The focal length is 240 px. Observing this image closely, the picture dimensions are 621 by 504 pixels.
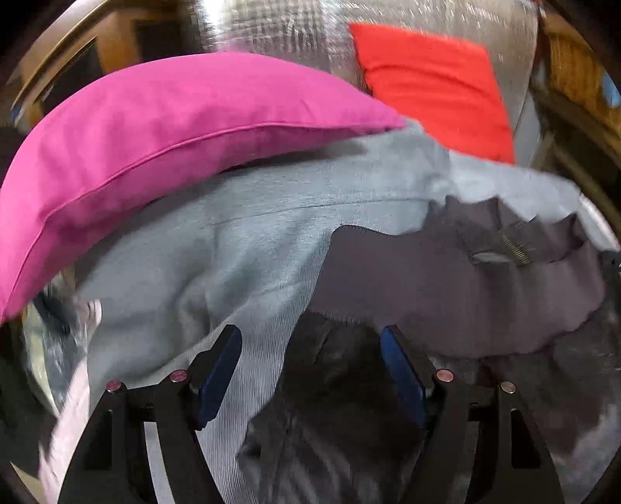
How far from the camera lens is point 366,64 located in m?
0.38

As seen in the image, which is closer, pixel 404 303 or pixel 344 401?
pixel 344 401

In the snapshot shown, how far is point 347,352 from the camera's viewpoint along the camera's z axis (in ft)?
0.42

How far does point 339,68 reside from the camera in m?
0.46

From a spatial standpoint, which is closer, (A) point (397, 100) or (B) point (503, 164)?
(B) point (503, 164)

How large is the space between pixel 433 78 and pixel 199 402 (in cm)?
62.6

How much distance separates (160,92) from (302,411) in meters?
0.21

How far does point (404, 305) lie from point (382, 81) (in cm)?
47.7

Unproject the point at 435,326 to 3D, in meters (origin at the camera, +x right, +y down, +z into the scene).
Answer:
(0.083, 0.039, 0.138)

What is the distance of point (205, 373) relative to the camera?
2.98 inches

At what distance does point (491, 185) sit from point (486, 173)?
0.03 meters

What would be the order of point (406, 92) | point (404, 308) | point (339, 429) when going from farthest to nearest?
point (406, 92), point (404, 308), point (339, 429)

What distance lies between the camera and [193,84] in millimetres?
109

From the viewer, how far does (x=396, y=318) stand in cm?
14.0

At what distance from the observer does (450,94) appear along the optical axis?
1.174ft

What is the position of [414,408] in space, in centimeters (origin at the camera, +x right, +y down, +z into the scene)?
(3.8, 5.1, 6.9)

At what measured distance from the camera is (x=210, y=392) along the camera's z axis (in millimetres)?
72
